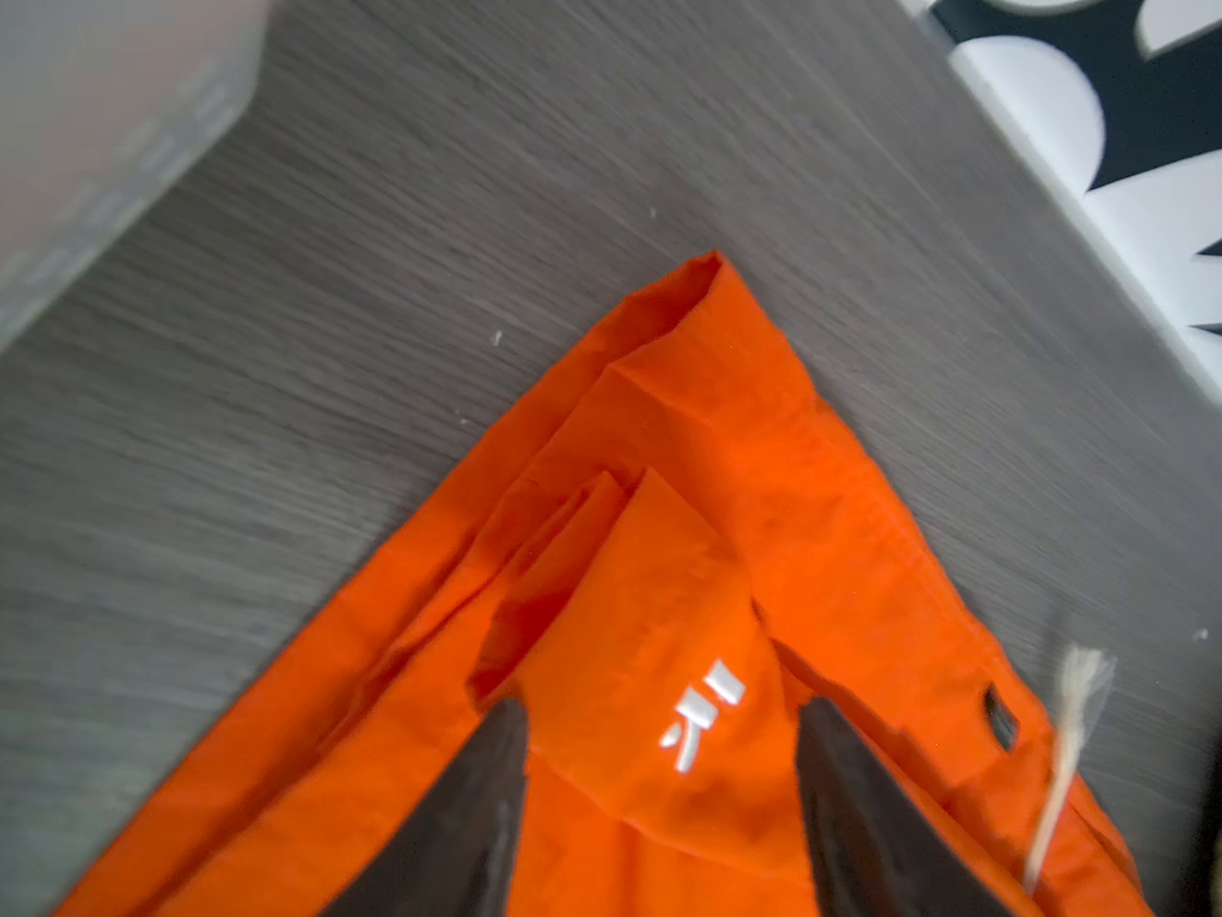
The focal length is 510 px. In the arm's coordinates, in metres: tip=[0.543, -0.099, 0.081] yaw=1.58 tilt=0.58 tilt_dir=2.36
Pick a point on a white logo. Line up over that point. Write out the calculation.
White logo: at (697, 711)
Spot straight below the gripper: (562, 617)
Offset right in the image ≈ 0.031 m
Offset up in the image ≈ -0.021 m
Image right, in the arm's axes = (cos(yaw), sin(yaw)) = (cos(1.58), sin(1.58)) = (-0.009, 1.000)
Image up, in the arm's axes = (-sin(yaw), cos(yaw)) = (-1.000, -0.009)
Move = offset right · image right + offset up · image up = 0.031 · (-0.009, 1.000) + (-0.021) · (-1.000, -0.009) = (0.021, 0.031) m
New position = tip + move = (0.543, -0.099) + (0.021, 0.031) = (0.564, -0.068) m
Distance to move = √(0.021² + 0.031²) = 0.037 m
Already lined up (within 0.02 m)? 0.037 ≥ 0.02, so no
